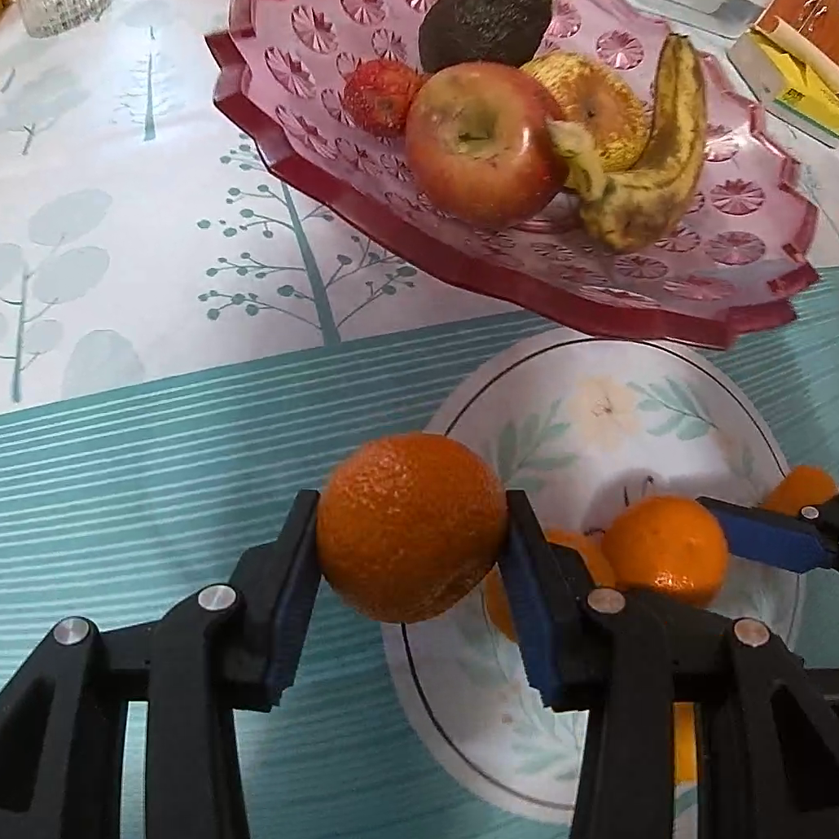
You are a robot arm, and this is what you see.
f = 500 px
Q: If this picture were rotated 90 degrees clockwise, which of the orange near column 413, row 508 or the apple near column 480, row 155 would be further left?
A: the orange
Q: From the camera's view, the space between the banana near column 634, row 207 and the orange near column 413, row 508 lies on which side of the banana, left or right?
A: left
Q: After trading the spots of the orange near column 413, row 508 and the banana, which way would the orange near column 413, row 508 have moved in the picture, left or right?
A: right
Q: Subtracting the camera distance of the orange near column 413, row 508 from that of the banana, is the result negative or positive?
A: positive
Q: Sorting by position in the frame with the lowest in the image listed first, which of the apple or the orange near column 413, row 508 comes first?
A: the orange
